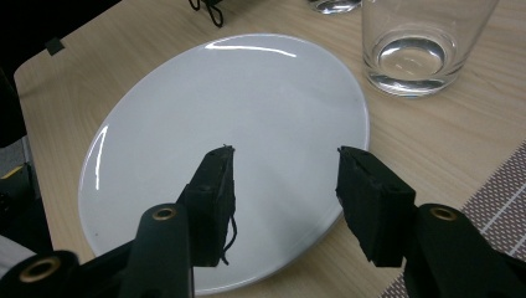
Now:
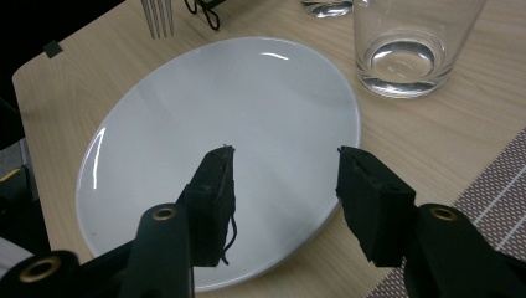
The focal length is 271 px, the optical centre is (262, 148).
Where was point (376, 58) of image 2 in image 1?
[384, 55]
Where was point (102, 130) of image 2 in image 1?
[104, 129]
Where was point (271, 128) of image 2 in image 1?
[276, 127]
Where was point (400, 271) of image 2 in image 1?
hidden
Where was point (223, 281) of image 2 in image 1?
[230, 283]
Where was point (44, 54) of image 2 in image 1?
[45, 51]
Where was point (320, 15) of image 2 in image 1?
[326, 11]
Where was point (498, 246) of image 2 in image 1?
[512, 249]
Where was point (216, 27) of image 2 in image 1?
[219, 24]
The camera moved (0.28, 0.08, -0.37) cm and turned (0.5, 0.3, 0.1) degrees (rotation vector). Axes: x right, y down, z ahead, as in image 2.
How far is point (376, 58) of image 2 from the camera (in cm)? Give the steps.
In image 1: (384, 55)
Lens distortion: small
With the camera's turn undone = (384, 55) rotated by (-0.5, -0.3, -0.1) degrees = (382, 58)
Parallax in x = 382 − 376 = 6 px, too small to triangulate
Estimated depth ≈ 17.0 cm
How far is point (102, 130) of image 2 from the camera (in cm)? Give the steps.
In image 1: (104, 129)
Lens distortion: small
With the camera's turn undone = (104, 129) rotated by (-0.5, -0.3, -0.1) degrees = (102, 132)
Parallax in y = 132 − 130 = 2 px, too small to triangulate
Estimated depth ≈ 21.8 cm
